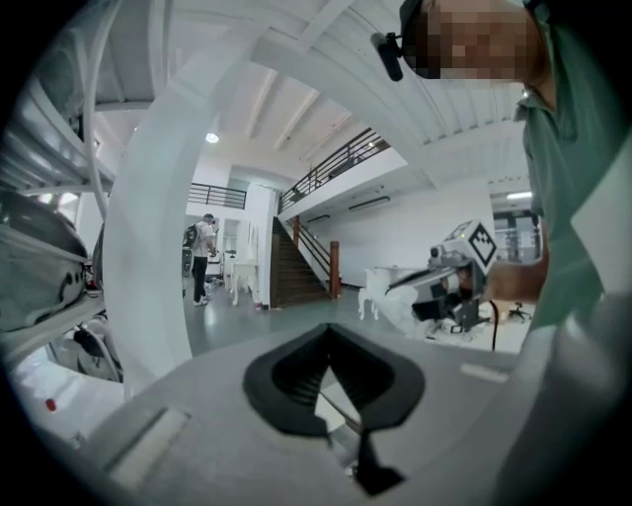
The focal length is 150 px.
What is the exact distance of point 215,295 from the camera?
291.5cm

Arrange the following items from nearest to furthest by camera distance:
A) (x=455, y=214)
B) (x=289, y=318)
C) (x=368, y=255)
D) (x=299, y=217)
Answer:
1. (x=289, y=318)
2. (x=455, y=214)
3. (x=368, y=255)
4. (x=299, y=217)

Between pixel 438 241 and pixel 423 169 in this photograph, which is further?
pixel 438 241

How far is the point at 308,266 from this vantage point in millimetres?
4203

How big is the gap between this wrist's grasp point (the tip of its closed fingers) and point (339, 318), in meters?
2.397

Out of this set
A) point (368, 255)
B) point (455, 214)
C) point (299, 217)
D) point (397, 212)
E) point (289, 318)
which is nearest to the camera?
point (289, 318)

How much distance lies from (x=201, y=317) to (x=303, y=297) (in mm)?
1906

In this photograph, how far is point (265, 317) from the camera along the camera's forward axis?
2.091 m

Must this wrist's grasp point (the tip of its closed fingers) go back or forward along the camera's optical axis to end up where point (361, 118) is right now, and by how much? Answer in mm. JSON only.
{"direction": "forward", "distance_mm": 1219}

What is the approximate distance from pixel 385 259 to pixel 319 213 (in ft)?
9.354

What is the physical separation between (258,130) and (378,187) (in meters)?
5.247

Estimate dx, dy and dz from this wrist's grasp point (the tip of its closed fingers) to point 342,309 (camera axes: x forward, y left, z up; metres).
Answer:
(2.580, -0.400, -1.029)

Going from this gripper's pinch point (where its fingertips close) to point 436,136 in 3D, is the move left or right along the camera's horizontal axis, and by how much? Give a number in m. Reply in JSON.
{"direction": "right", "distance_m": 1.774}

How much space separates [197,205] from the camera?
4.504m

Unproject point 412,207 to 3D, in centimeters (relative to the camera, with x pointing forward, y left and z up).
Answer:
(331.7, -230.2, 114.4)

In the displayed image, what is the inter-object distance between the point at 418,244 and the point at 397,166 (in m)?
1.916

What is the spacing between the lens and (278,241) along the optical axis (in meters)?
2.685

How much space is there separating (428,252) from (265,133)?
7050 millimetres

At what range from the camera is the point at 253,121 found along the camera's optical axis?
13.779 feet

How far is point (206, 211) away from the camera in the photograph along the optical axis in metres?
4.681

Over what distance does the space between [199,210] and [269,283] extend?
4611mm

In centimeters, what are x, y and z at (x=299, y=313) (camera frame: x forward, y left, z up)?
(239.5, 35.1, -103.6)

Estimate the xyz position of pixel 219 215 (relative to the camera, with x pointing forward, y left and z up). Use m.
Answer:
(4.932, 3.812, 1.387)

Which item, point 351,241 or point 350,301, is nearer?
point 350,301

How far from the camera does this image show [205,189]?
182.72 inches

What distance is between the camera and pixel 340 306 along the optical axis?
2848 mm
